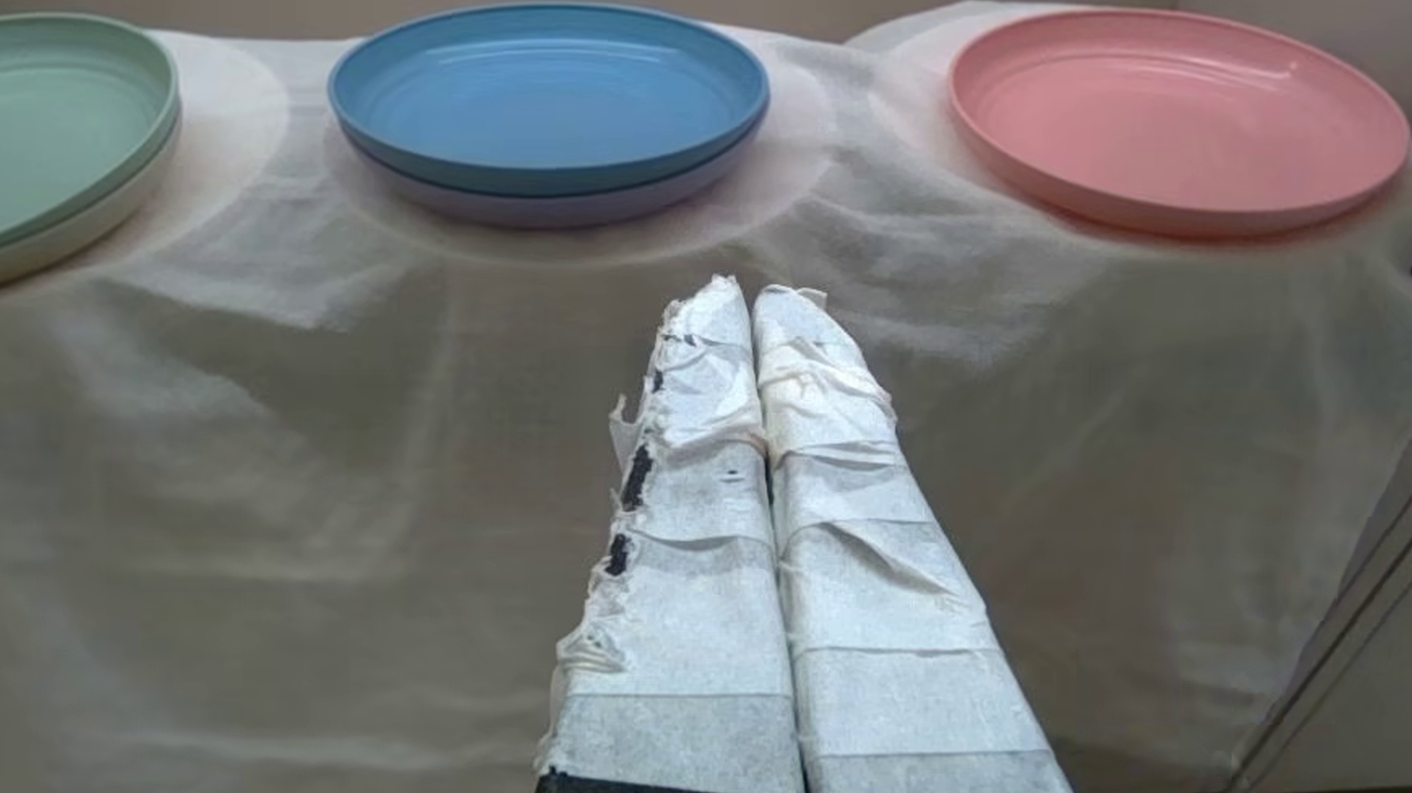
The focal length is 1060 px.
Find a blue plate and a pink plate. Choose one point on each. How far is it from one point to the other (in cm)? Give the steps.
Blue plate: at (519, 99), depth ~ 49.2 cm
Pink plate: at (1175, 124), depth ~ 49.9 cm
Offset across the image ~ 31.0 cm
Depth offset = 49.9 - 49.2 = 0.7 cm
Distance = sqrt(offset across the image**2 + depth offset**2) = sqrt(31.0**2 + 0.7**2) = 31.0 cm
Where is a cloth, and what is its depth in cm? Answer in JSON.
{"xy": [135, 525], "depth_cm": 40.7}
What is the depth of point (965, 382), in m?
0.432
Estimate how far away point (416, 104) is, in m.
0.483
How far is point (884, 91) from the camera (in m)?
0.521
